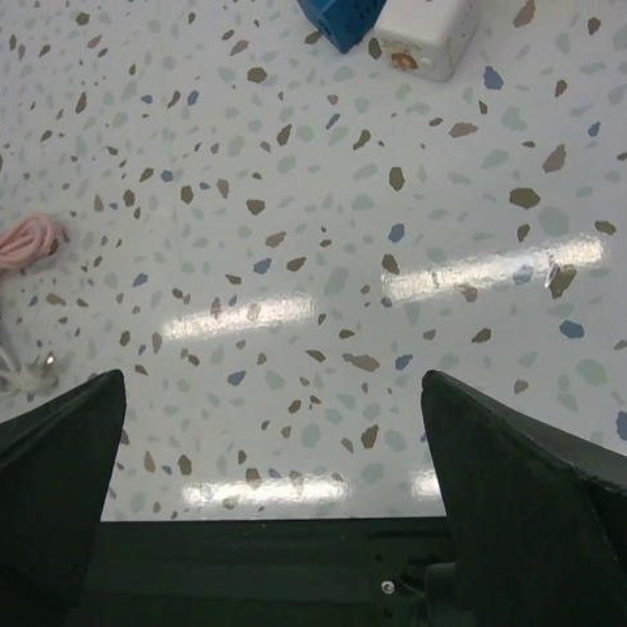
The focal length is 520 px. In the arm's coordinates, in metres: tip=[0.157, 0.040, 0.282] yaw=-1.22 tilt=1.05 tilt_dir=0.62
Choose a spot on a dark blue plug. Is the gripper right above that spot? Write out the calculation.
Dark blue plug: at (342, 20)
Where the gripper would land: (422, 383)
Offset right in the picture ≈ -0.047 m
Offset up in the picture ≈ 0.291 m
Picture right, in the arm's axes = (cos(yaw), sin(yaw)) = (cos(-1.22), sin(-1.22)) = (0.344, -0.939)
Picture up, in the arm's axes = (-sin(yaw), cos(yaw)) = (0.939, 0.344)
Move = offset right · picture right + offset up · picture up = -0.047 · (0.344, -0.939) + 0.291 · (0.939, 0.344) = (0.257, 0.144) m
Target = tip + move = (0.157, 0.040) + (0.257, 0.144) = (0.414, 0.184) m
Length of the move = √(0.257² + 0.144²) = 0.295 m
Lined up (within 0.02 m)? 0.295 ≥ 0.02, so no
